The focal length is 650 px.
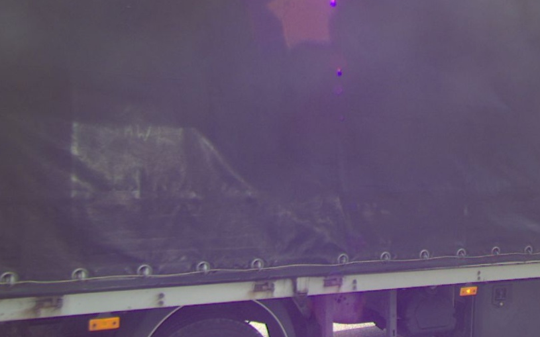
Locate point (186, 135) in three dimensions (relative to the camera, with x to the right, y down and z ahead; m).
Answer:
(-0.33, -0.13, 2.71)

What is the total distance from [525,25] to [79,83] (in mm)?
2261

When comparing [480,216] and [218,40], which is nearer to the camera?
[218,40]

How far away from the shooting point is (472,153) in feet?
10.7

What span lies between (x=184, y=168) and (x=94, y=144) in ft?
1.25

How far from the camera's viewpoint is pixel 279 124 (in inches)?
114

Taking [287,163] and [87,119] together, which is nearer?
[87,119]

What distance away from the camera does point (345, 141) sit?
9.92 ft

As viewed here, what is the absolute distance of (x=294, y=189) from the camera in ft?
9.50

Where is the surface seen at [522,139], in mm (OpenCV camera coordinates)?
(1362, -149, 3379)

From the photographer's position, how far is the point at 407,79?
10.3 feet

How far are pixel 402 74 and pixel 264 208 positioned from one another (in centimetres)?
96

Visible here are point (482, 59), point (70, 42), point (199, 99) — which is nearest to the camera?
point (70, 42)

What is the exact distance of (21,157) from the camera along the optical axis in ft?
8.05

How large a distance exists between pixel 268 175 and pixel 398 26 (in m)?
0.94

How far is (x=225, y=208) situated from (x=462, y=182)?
4.39ft

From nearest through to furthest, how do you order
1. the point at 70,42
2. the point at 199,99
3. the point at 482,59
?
the point at 70,42 → the point at 199,99 → the point at 482,59

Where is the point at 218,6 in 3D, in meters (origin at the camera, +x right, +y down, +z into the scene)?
(-0.21, -0.66, 2.75)

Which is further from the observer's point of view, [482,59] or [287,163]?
[482,59]

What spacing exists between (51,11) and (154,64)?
1.35 ft

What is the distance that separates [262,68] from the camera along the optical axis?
9.36ft

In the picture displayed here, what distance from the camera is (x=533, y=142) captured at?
341 cm

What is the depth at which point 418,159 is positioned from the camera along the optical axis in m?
3.22
